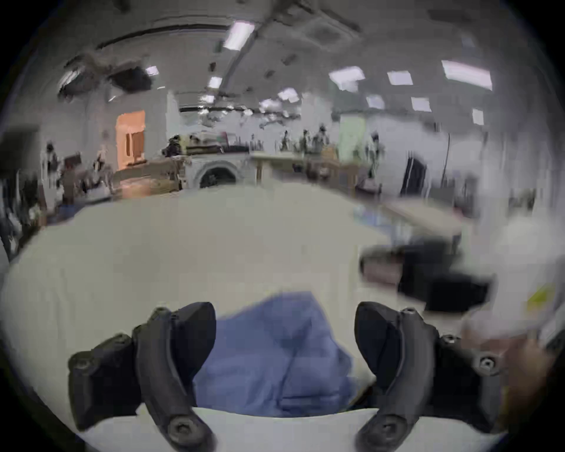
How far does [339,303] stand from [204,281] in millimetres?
294

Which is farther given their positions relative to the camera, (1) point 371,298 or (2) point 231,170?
(2) point 231,170

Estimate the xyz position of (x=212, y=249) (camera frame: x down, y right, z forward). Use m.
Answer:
(0.063, -0.189, 0.425)

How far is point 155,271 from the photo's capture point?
30.9 cm

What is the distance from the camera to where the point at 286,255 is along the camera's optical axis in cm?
45.3

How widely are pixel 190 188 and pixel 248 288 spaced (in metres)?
1.29

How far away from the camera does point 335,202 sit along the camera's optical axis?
1011 millimetres

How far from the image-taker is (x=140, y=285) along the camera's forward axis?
0.26 meters

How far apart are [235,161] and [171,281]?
1298 millimetres

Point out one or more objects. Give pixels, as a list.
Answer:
- blue short-sleeved shirt (274, 361)

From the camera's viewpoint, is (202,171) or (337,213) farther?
(202,171)

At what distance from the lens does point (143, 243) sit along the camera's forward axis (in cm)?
38.6

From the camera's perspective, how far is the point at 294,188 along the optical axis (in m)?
1.17

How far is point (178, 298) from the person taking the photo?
26.6 cm

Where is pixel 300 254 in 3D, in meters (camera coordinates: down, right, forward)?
(0.079, 0.048, 0.468)

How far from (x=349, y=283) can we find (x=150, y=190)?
6.061 feet

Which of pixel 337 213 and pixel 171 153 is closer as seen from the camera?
pixel 337 213

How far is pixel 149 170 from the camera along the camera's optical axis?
111.6cm
